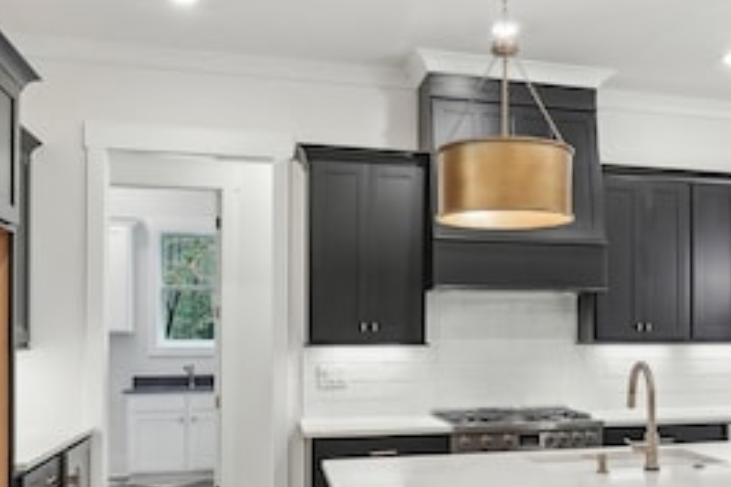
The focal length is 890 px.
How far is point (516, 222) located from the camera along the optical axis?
2.86m

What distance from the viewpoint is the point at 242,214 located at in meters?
6.40

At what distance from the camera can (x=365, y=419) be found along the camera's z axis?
500cm

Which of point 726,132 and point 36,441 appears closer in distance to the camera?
point 36,441

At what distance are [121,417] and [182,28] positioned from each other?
4384mm

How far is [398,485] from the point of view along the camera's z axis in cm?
274

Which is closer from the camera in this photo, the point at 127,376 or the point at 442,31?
the point at 442,31

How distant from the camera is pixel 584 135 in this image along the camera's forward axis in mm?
5011

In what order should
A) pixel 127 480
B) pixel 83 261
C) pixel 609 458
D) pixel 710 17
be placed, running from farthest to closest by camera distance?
pixel 127 480
pixel 83 261
pixel 710 17
pixel 609 458

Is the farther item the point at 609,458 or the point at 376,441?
the point at 376,441

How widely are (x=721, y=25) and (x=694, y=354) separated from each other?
7.03 feet

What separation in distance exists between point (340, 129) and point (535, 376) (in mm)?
1832

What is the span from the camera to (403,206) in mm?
4924

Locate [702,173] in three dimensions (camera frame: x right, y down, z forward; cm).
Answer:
(206, -43, 524)

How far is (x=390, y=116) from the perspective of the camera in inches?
209

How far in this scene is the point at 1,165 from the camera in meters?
3.46

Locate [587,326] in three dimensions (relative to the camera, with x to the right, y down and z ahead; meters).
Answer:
(1.33, 0.50, 5.17)

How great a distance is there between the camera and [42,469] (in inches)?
153

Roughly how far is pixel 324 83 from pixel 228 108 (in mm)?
542

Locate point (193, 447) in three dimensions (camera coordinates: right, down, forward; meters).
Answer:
(-1.49, 1.84, 8.22)

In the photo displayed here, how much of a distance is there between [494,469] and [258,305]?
12.0 feet

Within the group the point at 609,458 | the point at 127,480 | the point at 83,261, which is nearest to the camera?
the point at 609,458

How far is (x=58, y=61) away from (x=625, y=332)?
340 centimetres
